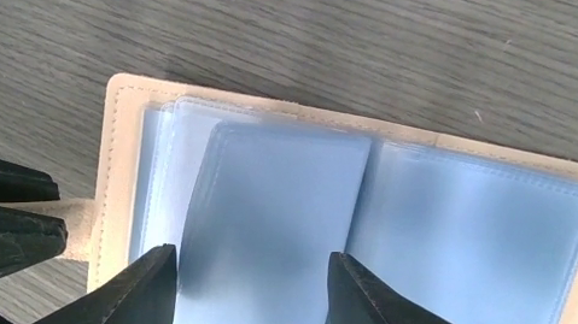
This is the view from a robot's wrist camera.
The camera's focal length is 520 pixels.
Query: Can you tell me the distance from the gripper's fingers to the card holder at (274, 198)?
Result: 2.1 cm.
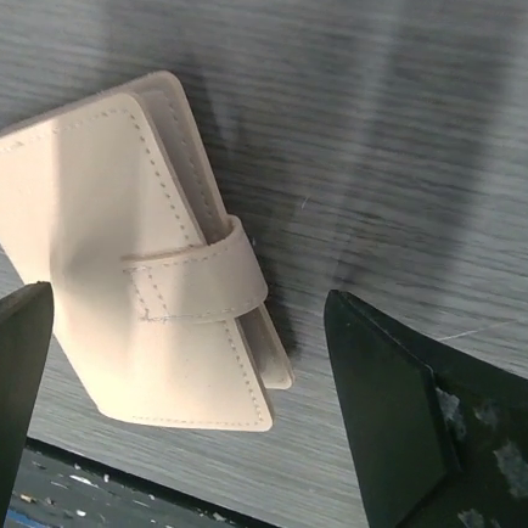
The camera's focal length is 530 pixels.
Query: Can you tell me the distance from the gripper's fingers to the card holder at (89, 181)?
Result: 4.2 cm.
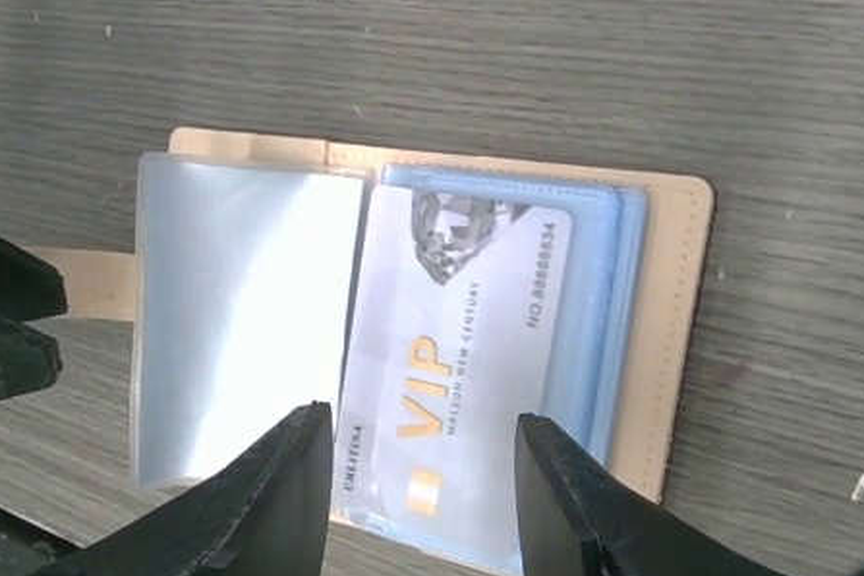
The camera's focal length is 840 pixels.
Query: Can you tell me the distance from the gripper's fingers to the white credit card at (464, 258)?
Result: 6.7 cm.
